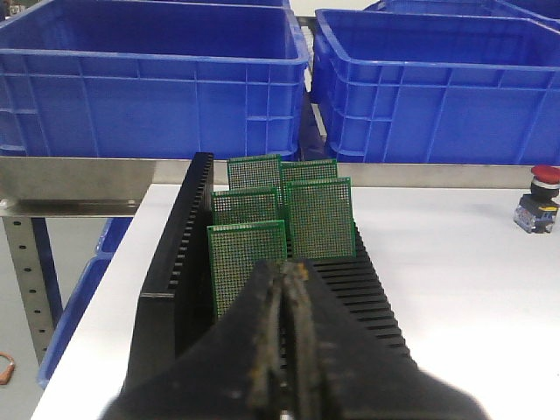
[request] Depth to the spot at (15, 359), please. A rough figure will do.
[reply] 110 centimetres, roughly.
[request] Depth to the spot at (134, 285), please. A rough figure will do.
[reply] 39 centimetres, roughly.
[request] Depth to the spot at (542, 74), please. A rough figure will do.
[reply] 54 centimetres, roughly.
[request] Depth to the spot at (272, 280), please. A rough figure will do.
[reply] 10 centimetres, roughly.
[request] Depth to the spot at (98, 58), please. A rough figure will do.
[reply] 48 centimetres, roughly.
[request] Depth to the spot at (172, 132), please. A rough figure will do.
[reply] 54 centimetres, roughly.
